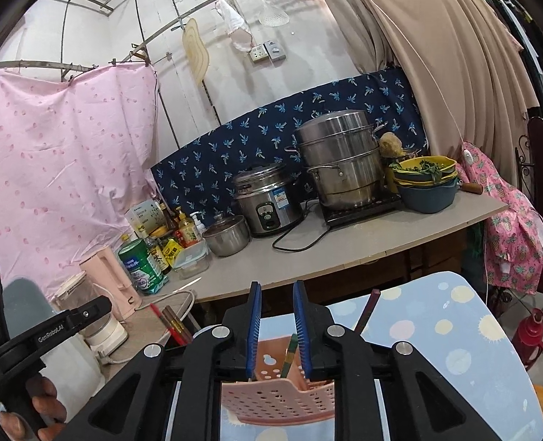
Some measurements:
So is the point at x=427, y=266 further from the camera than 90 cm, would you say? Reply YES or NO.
NO
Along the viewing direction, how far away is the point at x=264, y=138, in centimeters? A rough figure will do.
Roughly 102 cm.
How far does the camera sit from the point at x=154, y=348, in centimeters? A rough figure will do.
Depth: 6 cm.
